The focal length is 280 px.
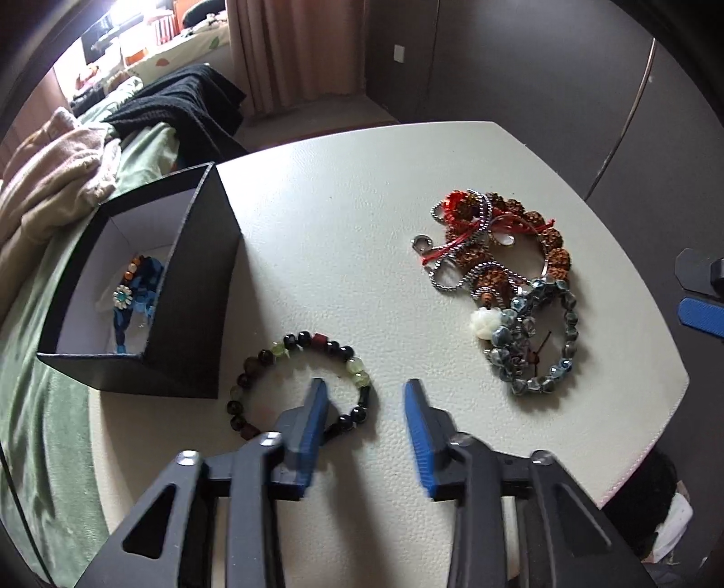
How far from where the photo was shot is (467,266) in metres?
0.144

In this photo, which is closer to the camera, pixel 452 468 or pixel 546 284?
pixel 452 468

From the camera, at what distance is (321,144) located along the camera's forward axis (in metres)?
0.223

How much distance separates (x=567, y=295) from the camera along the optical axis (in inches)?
4.96

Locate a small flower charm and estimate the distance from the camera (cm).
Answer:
[129,296], 11.8 cm

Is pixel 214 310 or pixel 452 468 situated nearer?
pixel 452 468

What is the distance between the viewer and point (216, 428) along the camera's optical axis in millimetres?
114

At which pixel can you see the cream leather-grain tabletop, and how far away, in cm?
[340, 226], 17.2 cm

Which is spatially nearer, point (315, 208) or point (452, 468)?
point (452, 468)

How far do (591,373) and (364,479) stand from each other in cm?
14.1

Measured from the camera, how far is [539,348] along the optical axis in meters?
0.129

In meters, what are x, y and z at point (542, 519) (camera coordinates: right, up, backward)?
(0.042, -0.049, -0.042)

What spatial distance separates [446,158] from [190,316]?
9.07 inches

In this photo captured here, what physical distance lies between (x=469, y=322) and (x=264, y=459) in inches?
4.63

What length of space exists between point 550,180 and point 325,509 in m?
0.310

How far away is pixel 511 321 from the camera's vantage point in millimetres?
119

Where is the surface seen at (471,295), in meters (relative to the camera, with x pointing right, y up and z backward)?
(0.060, 0.011, -0.148)

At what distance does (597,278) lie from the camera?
15.3 cm

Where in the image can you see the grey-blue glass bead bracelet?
(539, 339)

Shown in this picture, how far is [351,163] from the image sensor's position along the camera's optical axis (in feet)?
0.677
